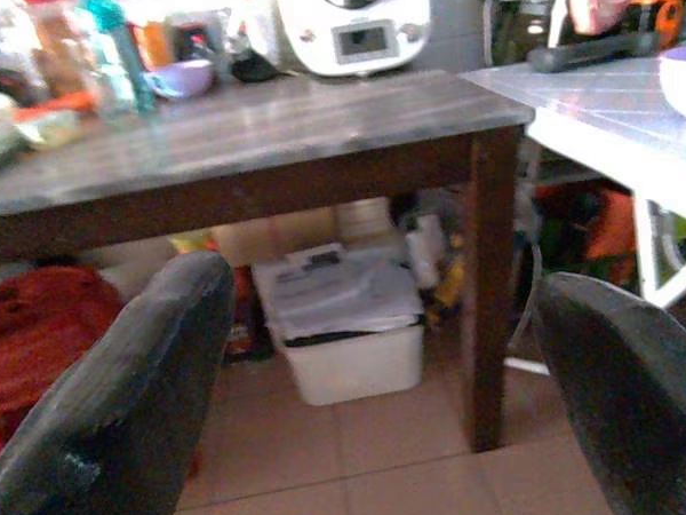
**Question:** What's the range from the camera to the surface at (575, 293)? Reply in plain English.
**Answer:** The estimated depth of the surface at (575, 293) from the camera is 0.088 metres.

**Question:** Which of the surface at (350, 227) or the surface at (659, 189) is the shorter distance from the camera? Reply in plain English.
**Answer:** Of the surface at (350, 227) and the surface at (659, 189), the lower depth value goes to the surface at (659, 189).

**Question:** I need to know which is nearer the camera, the surface at (606, 40) or the surface at (24, 20). Reply in plain English.
**Answer:** Comparing the surface at (606, 40) with the surface at (24, 20), the nearer to the camera is the surface at (606, 40).

